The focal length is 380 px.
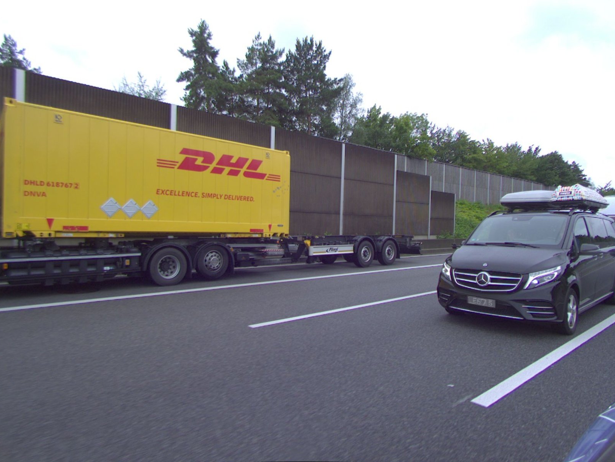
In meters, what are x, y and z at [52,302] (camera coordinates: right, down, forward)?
(-5.08, 1.37, 7.58)

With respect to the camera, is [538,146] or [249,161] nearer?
[249,161]

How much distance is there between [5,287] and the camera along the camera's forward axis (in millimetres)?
7756

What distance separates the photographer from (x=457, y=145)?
56220 mm

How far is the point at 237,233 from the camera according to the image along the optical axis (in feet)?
39.8

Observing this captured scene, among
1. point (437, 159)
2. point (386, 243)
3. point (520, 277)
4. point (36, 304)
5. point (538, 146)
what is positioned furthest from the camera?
point (538, 146)

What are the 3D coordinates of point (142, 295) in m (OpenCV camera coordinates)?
(-3.89, 1.47, 8.98)

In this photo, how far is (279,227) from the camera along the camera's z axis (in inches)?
485

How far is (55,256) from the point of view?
27.0 ft

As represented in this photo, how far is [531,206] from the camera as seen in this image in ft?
26.4

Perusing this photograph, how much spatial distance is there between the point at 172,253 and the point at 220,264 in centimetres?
152

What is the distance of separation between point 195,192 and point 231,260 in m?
2.18

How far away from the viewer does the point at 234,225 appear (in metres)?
11.3

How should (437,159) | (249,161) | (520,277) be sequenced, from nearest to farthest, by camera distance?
1. (520,277)
2. (249,161)
3. (437,159)

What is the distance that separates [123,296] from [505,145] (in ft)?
239

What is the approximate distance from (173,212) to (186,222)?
460 mm

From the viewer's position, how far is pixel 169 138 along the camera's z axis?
9885 mm

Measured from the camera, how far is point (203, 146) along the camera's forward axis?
10.5 m

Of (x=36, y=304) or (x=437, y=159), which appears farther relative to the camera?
(x=437, y=159)

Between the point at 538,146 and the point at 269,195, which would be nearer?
the point at 269,195

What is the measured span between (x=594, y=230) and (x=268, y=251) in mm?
8827

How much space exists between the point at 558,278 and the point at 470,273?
1185mm

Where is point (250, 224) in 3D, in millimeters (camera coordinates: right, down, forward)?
(-1738, -191, 11612)
